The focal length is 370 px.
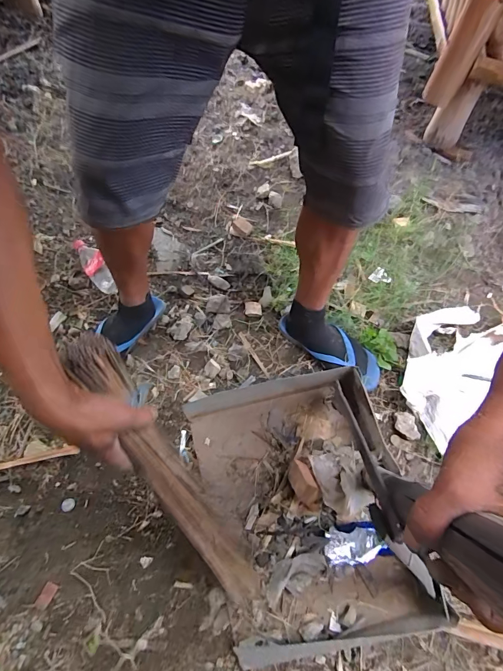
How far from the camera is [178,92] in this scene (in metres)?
0.470

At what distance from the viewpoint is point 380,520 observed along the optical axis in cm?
38.2

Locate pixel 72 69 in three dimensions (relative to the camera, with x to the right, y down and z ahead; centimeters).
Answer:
(-21.0, -31.2, 43.5)

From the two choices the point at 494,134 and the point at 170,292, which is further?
the point at 494,134

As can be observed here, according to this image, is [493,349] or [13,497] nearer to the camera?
[13,497]

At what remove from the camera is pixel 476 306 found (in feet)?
3.238

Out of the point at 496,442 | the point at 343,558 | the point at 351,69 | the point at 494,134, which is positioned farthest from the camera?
the point at 494,134

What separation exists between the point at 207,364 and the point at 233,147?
0.866 metres

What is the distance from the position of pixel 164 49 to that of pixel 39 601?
88.5 cm

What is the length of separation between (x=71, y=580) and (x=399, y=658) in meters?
0.589

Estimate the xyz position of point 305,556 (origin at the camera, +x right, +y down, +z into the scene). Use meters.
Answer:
(0.094, 0.384, 0.645)

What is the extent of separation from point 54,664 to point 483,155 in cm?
176.2

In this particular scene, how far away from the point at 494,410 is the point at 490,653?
71.4cm

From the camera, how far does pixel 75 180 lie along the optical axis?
1.192m

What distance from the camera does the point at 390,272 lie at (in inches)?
39.71

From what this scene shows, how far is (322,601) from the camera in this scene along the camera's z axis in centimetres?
64.7

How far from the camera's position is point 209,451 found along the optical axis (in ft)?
2.437

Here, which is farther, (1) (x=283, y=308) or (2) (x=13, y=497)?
(1) (x=283, y=308)

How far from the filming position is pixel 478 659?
0.640 metres

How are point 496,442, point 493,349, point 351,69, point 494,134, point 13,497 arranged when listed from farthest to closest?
1. point 494,134
2. point 493,349
3. point 13,497
4. point 351,69
5. point 496,442

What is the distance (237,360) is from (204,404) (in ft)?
0.523

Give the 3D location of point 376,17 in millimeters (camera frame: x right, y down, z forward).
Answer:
(139, -354, 412)

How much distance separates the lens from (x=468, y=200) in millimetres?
1146
